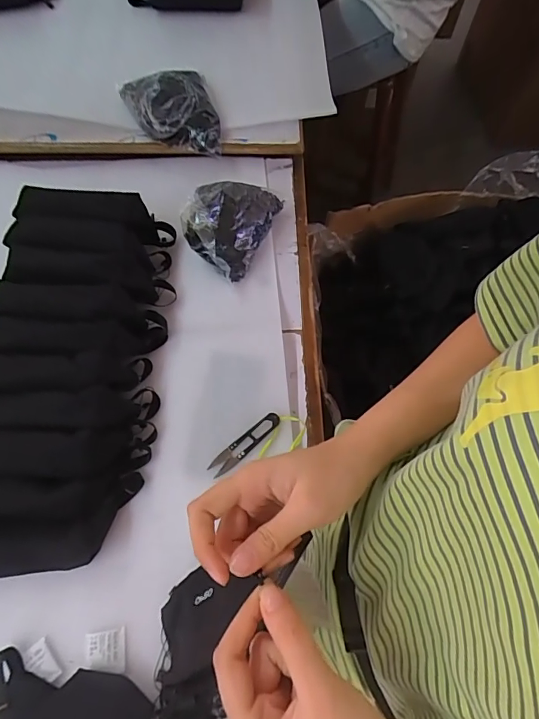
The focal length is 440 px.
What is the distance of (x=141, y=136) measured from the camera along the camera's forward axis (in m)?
0.69

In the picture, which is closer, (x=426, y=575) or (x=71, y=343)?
(x=426, y=575)

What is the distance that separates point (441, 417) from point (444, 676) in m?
0.16

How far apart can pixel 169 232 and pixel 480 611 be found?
2.002ft

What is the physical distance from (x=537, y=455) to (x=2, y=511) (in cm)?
49.0

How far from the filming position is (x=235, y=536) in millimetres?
275

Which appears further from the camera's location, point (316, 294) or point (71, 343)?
point (316, 294)

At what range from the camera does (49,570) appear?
0.47 meters

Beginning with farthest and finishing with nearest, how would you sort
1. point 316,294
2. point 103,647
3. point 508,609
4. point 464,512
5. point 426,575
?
1. point 316,294
2. point 103,647
3. point 426,575
4. point 464,512
5. point 508,609

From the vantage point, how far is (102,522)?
0.48 metres

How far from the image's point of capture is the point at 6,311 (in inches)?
20.77

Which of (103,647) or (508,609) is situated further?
(103,647)

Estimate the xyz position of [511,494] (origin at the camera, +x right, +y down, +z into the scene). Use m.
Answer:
(0.107, 0.060, 0.195)

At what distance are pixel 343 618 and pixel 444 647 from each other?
0.393 feet

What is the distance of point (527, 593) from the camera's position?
0.18m

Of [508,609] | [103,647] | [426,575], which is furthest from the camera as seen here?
[103,647]

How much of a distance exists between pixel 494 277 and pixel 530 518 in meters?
0.22

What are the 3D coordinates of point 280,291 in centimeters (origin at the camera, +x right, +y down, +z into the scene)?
(1.6, -10.0, 64.6)

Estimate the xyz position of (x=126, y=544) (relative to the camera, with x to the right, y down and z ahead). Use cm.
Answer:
(-16.0, 20.7, 49.3)

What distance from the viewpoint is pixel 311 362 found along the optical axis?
600 millimetres

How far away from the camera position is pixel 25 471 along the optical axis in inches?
18.13

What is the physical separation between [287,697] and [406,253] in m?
0.89

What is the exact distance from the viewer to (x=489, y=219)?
0.91 m
